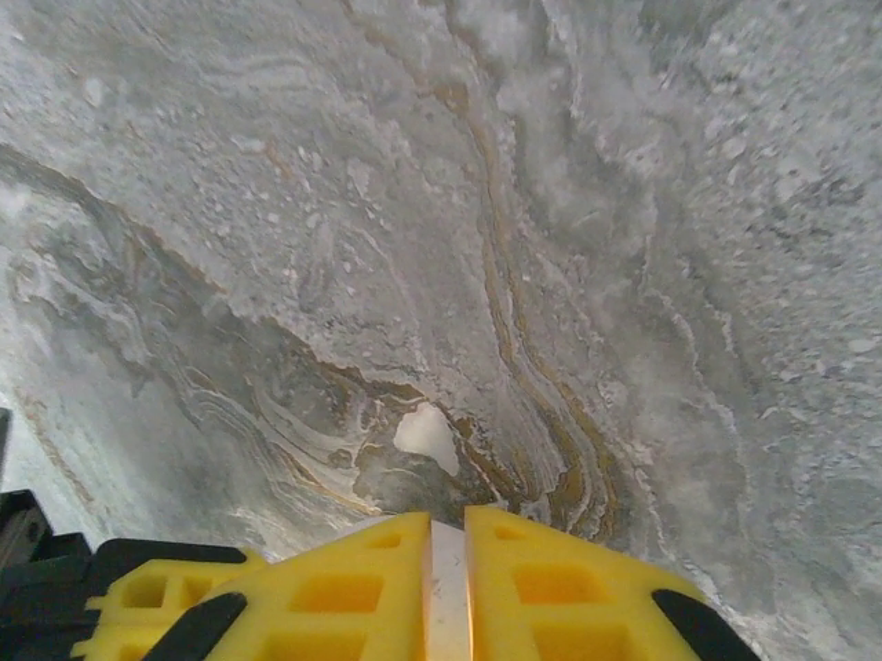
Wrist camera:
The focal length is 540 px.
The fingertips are 5.0 cm off the countertop.
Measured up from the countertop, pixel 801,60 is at 0.0 cm.
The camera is 12.7 cm above the countertop.
